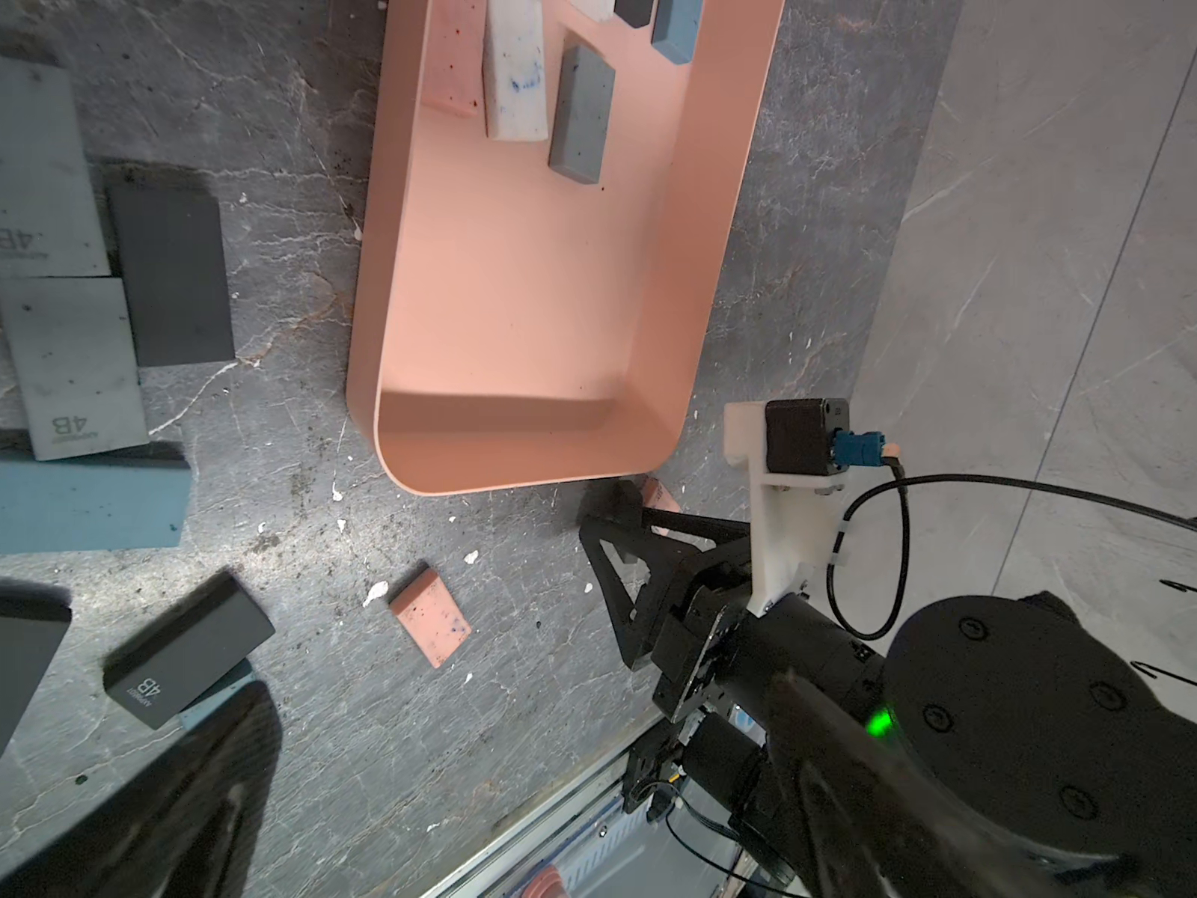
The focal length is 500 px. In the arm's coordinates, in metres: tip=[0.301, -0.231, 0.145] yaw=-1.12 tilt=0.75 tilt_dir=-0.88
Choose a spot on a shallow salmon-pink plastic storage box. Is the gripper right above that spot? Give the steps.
Shallow salmon-pink plastic storage box: pixel (539, 285)
Spot straight below the gripper: (292, 492)
Offset right in the picture ≈ 0.117 m
Offset up in the picture ≈ 0.065 m
Picture right, in the arm's axes = (cos(yaw), sin(yaw)) = (cos(-1.12), sin(-1.12)) = (0.436, -0.900)
Picture up, in the arm's axes = (-sin(yaw), cos(yaw)) = (0.900, 0.436)
Move = offset right × picture right + offset up × picture up = 0.117 × (0.436, -0.900) + 0.065 × (0.900, 0.436) = (0.110, -0.077) m
New position = tip + move = (0.301, -0.231) + (0.110, -0.077) = (0.411, -0.308) m
Distance to move = √(0.110² + (-0.077)²) = 0.134 m
Lined up (within 0.02 m)? 0.134 ≥ 0.02, so no
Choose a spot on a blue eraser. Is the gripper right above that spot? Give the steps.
Blue eraser: pixel (80, 503)
Spot straight below the gripper: (292, 492)
Offset right in the picture ≈ -0.057 m
Offset up in the picture ≈ 0.018 m, ignoring height (the point only appears below the landing spot because of the viewpoint)
Picture right, in the arm's axes = (cos(yaw), sin(yaw)) = (cos(-1.12), sin(-1.12)) = (0.436, -0.900)
Picture up, in the arm's axes = (-sin(yaw), cos(yaw)) = (0.900, 0.436)
Move = offset right × picture right + offset up × picture up = -0.057 × (0.436, -0.900) + 0.018 × (0.900, 0.436) = (-0.009, 0.059) m
New position = tip + move = (0.301, -0.231) + (-0.009, 0.059) = (0.292, -0.172) m
Distance to move = √((-0.009)² + 0.059²) = 0.060 m
Lined up (within 0.02 m)? 0.060 ≥ 0.02, so no
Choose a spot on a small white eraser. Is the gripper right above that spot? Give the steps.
Small white eraser: pixel (514, 54)
Spot straight below the gripper: (292, 492)
Offset right in the picture ≈ 0.095 m
Offset up in the picture ≈ 0.146 m
Picture right, in the arm's axes = (cos(yaw), sin(yaw)) = (cos(-1.12), sin(-1.12)) = (0.436, -0.900)
Picture up, in the arm's axes = (-sin(yaw), cos(yaw)) = (0.900, 0.436)
Move = offset right × picture right + offset up × picture up = 0.095 × (0.436, -0.900) + 0.146 × (0.900, 0.436) = (0.173, -0.022) m
New position = tip + move = (0.301, -0.231) + (0.173, -0.022) = (0.474, -0.253) m
Distance to move = √(0.173² + (-0.022)²) = 0.174 m
Lined up (within 0.02 m)? 0.174 ≥ 0.02, so no
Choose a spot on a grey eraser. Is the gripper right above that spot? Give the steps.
Grey eraser: pixel (589, 79)
Spot straight below the gripper: (292, 492)
Offset right in the picture ≈ 0.133 m
Offset up in the picture ≈ 0.143 m
Picture right, in the arm's axes = (cos(yaw), sin(yaw)) = (cos(-1.12), sin(-1.12)) = (0.436, -0.900)
Picture up, in the arm's axes = (-sin(yaw), cos(yaw)) = (0.900, 0.436)
Move = offset right × picture right + offset up × picture up = 0.133 × (0.436, -0.900) + 0.143 × (0.900, 0.436) = (0.187, -0.057) m
New position = tip + move = (0.301, -0.231) + (0.187, -0.057) = (0.488, -0.288) m
Distance to move = √(0.187² + (-0.057)²) = 0.195 m
Lined up (within 0.02 m)? 0.195 ≥ 0.02, so no
